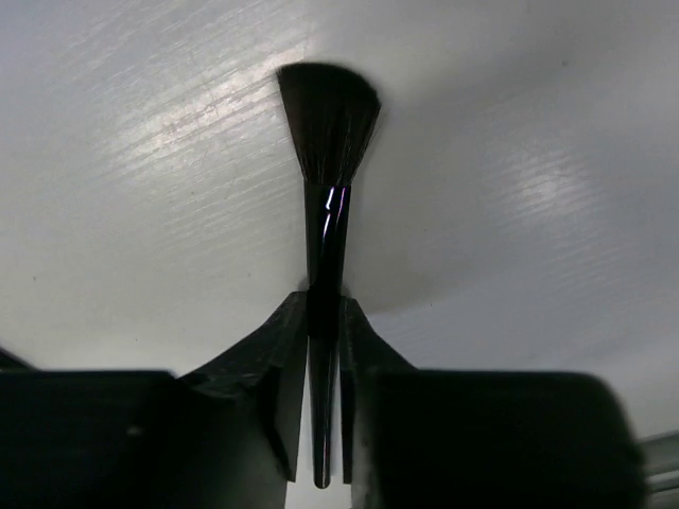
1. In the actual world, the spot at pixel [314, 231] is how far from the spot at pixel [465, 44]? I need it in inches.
2.7 in or so.
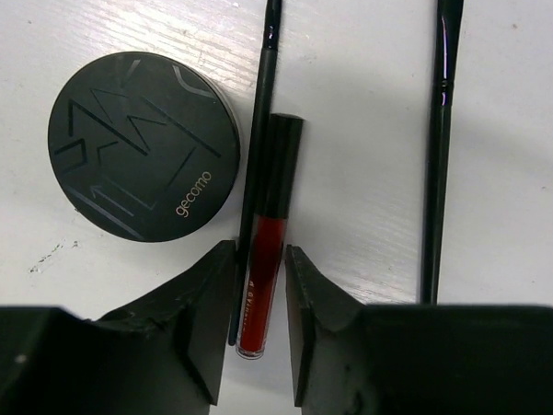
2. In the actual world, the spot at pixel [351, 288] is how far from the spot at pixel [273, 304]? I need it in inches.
1.4 in or so.
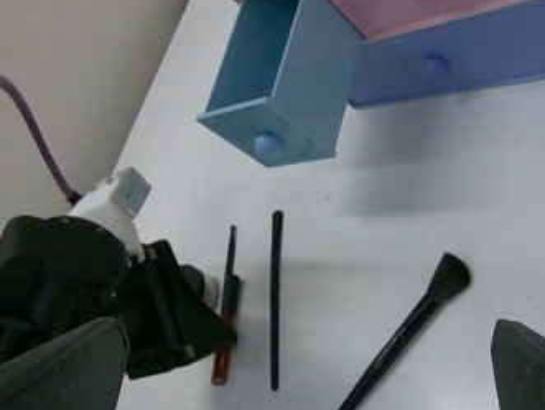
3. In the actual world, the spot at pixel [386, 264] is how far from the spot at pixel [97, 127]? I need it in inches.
24.4 in or so.
